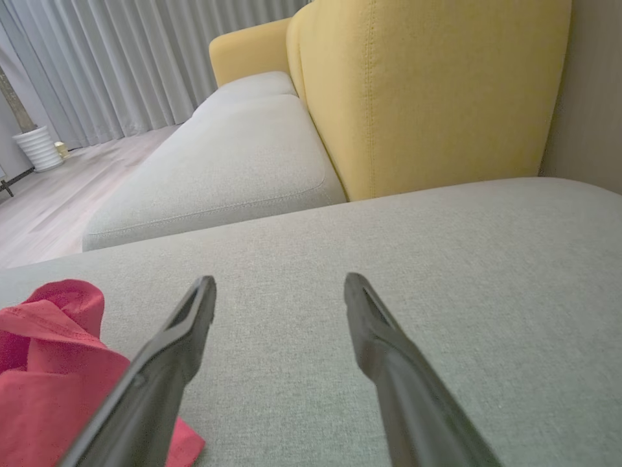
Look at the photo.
how far is it the ribbed white plant pot at (38, 148) to the point at (8, 211)
Report lengths in cm.
approx. 114 cm

how far the long sofa at (224, 161) from the point at (92, 237)
Report lengths in cm.
approx. 32 cm

Guess how far the point at (137, 163) is from the lens. Report lengths in cm.
approx. 240 cm

is the camera less than 80 cm away from the point at (176, 223)
(yes/no)
yes

